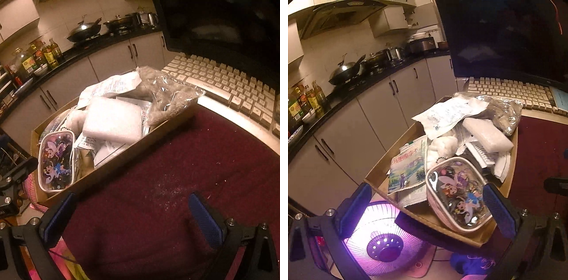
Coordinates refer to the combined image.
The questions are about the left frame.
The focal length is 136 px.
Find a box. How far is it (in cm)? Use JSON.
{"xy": [112, 161], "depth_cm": 17.4}
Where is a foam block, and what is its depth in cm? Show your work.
Location: (112, 119)
Opposite edges: (86, 115), (142, 126)
Span in the image = √((142 − 86)² + (126 − 115)²) = 57 px
True span ≈ 8.4 cm
Distance = focal length × true span / span in the image = 136 × 8.4 / 57 = 20.0 cm
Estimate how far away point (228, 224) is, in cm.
6.0
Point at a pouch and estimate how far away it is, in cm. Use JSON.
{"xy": [55, 161], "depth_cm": 18.4}
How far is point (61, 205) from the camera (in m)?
0.082
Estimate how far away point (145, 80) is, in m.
0.232
